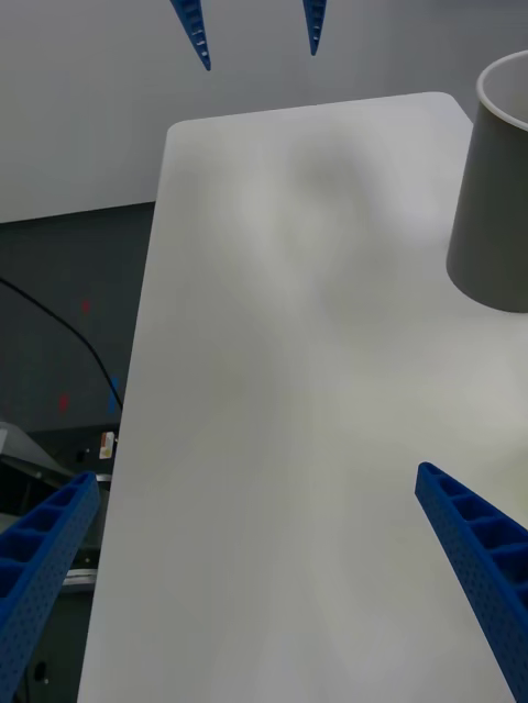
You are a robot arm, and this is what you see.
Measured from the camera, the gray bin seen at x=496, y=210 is 44.7 centimetres away.
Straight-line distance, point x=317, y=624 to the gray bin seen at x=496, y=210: 43.6 centimetres.
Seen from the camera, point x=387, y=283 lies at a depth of 58.8 centimetres.
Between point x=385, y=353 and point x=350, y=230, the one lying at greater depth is point x=350, y=230.
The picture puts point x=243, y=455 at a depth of 45.5 centimetres.
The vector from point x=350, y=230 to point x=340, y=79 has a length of 130.6 centimetres.
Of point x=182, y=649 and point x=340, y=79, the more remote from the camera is point x=340, y=79.
